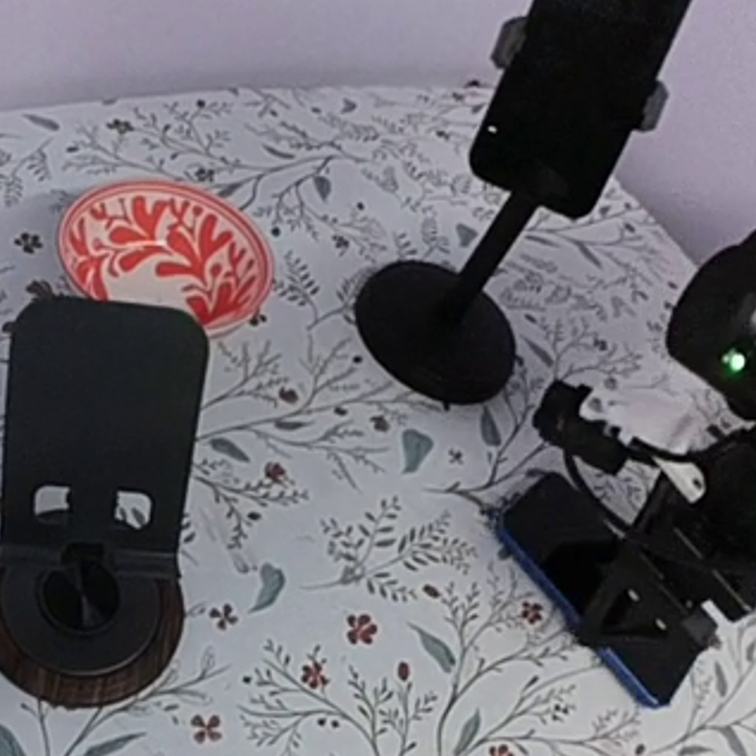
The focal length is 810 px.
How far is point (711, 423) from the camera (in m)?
0.577
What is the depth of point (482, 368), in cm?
50.5
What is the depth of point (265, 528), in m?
0.403
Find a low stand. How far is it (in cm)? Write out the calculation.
Pixel: (98, 428)
Edges: (1, 493), (183, 515)
Span in pixels = sqrt((183 - 1)^2 + (515 - 493)^2) = 183 px
Real span: about 6.8 cm
Distance from the camera = focal length * real span / span in pixels = 810 * 6.8 / 183 = 30.1 cm
